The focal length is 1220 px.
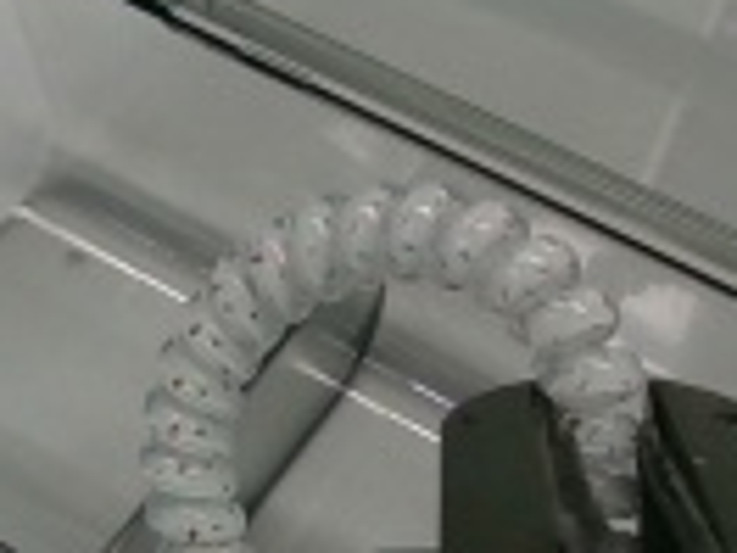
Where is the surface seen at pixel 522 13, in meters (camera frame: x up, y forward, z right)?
(0.045, 0.217, 0.027)

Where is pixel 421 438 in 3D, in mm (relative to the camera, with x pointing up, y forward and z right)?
(-22, 165, 8)

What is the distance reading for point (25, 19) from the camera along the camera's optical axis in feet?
0.570

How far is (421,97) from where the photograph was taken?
0.144m

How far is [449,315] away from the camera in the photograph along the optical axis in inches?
6.78

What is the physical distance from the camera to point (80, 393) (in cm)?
17.3

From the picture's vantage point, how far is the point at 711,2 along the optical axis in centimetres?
21.6

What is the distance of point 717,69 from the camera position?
207 mm

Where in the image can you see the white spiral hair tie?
[270, 404]

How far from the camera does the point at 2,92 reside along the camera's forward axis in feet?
0.591

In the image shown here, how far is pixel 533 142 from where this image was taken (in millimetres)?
139
